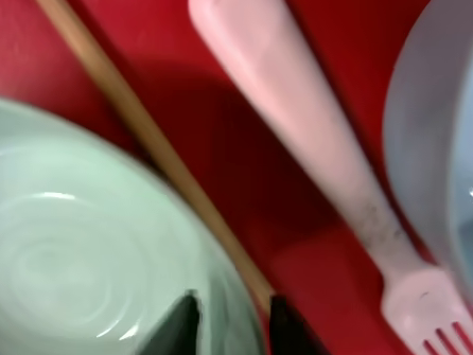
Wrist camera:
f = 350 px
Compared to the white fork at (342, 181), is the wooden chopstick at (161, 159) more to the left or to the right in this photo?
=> left
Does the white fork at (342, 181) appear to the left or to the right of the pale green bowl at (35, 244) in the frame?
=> right
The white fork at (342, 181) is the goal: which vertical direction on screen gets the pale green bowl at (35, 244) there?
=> up
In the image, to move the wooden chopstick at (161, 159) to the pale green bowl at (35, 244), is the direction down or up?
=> down
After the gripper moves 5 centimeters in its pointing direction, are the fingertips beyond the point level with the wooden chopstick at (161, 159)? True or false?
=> true
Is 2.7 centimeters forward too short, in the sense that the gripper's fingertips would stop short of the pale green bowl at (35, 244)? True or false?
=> false
